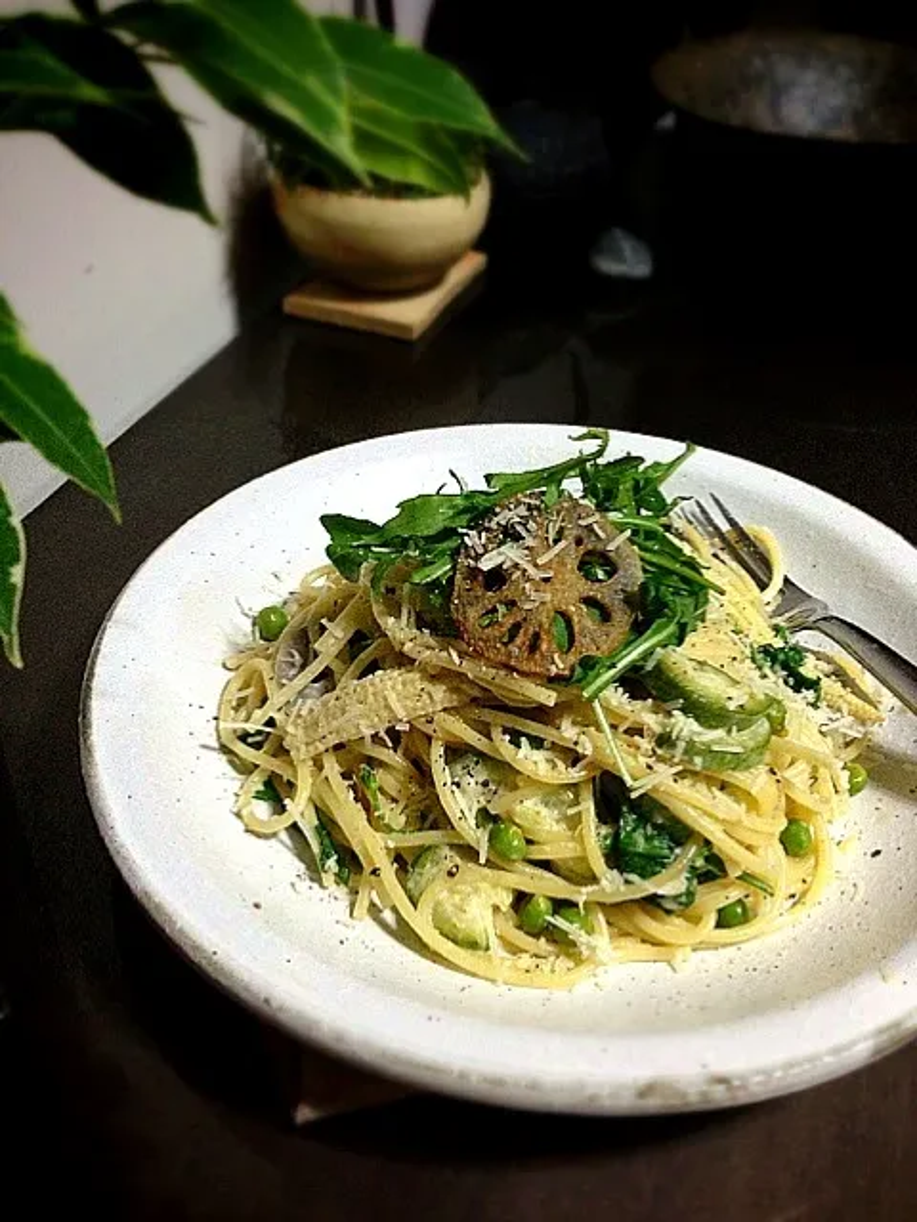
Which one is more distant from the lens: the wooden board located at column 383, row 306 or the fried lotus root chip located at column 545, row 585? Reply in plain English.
The wooden board is farther.
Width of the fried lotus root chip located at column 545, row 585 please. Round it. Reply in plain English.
It's about 5 cm across.
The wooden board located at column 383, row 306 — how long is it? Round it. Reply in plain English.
Roughly 9 cm at its longest.
